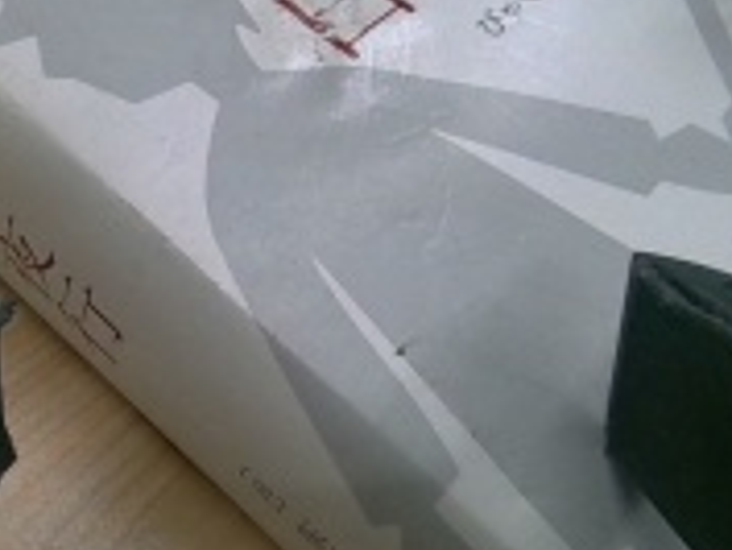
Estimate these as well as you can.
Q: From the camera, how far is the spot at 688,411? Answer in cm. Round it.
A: 9 cm.
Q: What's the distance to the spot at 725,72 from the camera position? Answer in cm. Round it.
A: 14 cm.
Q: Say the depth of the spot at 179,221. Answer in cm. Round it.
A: 11 cm.
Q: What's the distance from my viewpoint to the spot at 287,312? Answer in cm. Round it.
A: 11 cm.
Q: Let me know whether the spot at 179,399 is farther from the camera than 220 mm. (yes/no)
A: No.
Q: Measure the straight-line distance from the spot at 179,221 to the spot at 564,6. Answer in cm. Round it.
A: 7 cm.
